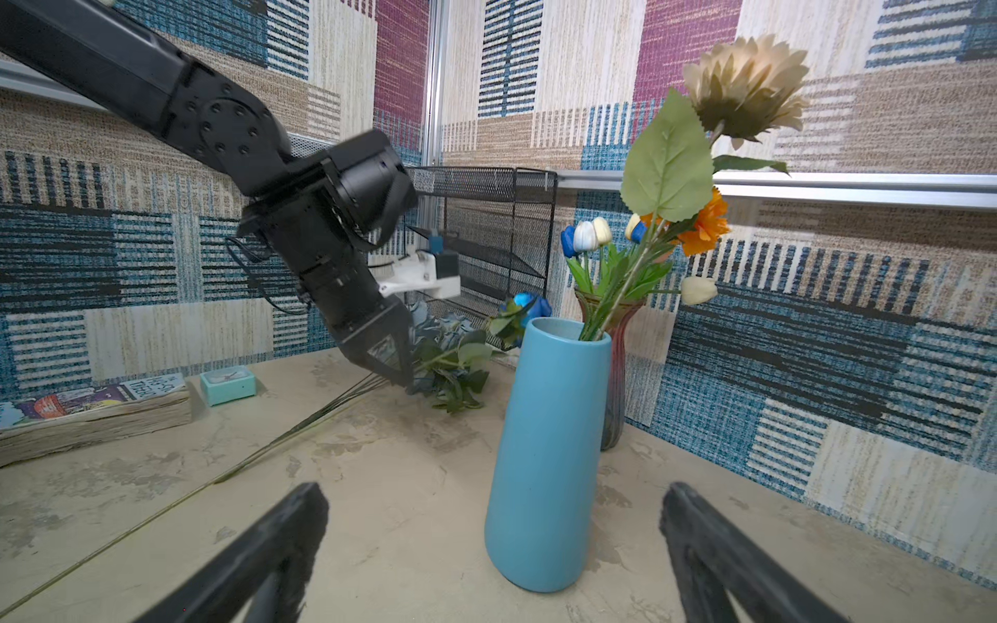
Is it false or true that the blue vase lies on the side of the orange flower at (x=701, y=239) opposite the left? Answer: false
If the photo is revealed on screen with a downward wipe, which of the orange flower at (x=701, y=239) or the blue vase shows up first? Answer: the orange flower
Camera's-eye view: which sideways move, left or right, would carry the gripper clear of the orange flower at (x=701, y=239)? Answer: left
